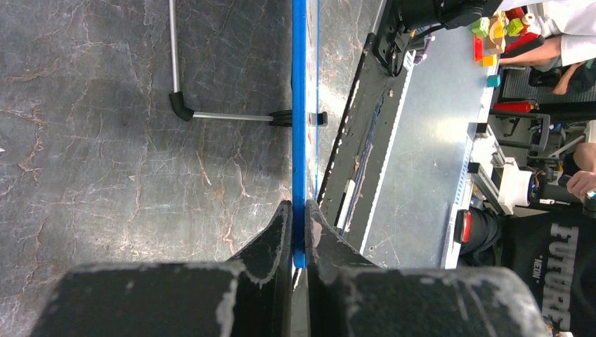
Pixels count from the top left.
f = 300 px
depth reading for the point at (228, 257) (mm)	299
the point at (218, 83) to the point at (348, 121) dist (mm)	196
depth to the point at (538, 253) (mm)	891
camera-to-point at (348, 121) distance (mm)	414
lens-to-point at (459, 323) distance (mm)	30
3D distance between the point at (538, 253) and the point at (228, 257) (mm)	985
